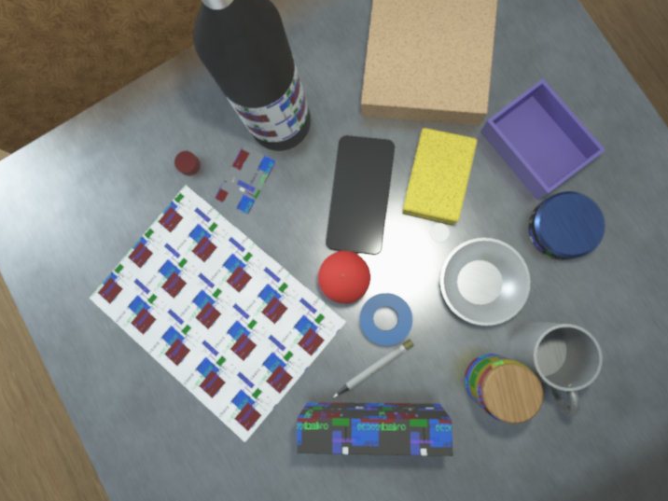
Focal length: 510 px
Between the jar at [504, 388] and the cap at [187, 163], how much farther out is the latter? Report lengths in centimeters. Answer: 14.7 cm
depth of the sponge at [439, 176]
Report lengths in centimeters. Answer: 65.5 cm
If I'm looking through this camera, how far away is the bottle at [251, 62]? Report lengths in centimeters. Answer: 47.3 cm
At what distance from the camera does the spot at [525, 147] appear? Report lengths in centimeters. Answer: 68.6 cm
The spot at [427, 16] — depth? Report lengths in centimeters. Answer: 67.3 cm
Distance of the spot at [440, 467] from the lens? Report lengths in centimeters. Answer: 65.2 cm
Tell me the distance between the camera and the spot at [463, 378]. Report lengths in centimeters. Answer: 66.2 cm
From the camera, how far is the spot at [227, 389]? Report lengths in centimeters. Answer: 68.1 cm
